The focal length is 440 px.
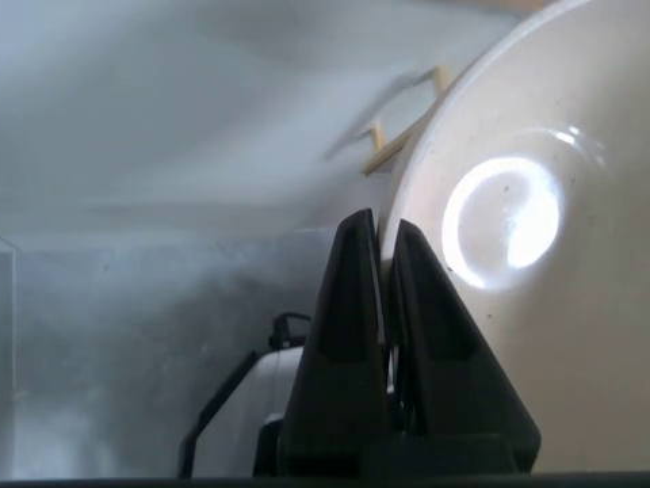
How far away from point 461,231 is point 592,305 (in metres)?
0.064

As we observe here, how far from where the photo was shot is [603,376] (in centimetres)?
16.5

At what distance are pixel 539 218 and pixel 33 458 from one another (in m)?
0.867

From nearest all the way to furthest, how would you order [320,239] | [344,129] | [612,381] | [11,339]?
[612,381] → [344,129] → [11,339] → [320,239]

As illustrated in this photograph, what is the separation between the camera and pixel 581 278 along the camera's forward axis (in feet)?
0.584

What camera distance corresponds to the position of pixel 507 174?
168 millimetres

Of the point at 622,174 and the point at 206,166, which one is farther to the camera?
the point at 206,166

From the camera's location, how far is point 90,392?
2.520ft

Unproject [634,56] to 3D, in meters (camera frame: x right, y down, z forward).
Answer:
(0.100, -0.061, 0.138)

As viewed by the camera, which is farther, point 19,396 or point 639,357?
point 19,396

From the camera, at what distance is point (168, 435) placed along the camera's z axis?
0.807m

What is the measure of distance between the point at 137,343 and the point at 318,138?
1.938 ft

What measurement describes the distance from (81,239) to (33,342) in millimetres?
235

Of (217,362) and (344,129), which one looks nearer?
(344,129)

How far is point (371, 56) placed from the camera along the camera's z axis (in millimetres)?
275

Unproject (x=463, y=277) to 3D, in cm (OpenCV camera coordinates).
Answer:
(5.7, 1.3, 17.7)

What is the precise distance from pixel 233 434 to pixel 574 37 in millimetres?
619

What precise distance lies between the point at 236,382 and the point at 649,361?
563mm

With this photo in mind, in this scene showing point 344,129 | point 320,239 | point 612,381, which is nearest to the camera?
point 612,381

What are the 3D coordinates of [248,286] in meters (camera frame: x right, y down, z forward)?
(-0.149, 0.084, 0.882)

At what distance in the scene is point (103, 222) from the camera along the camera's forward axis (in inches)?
22.67

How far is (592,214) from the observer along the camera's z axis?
17.4cm

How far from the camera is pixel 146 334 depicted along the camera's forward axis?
0.808 metres
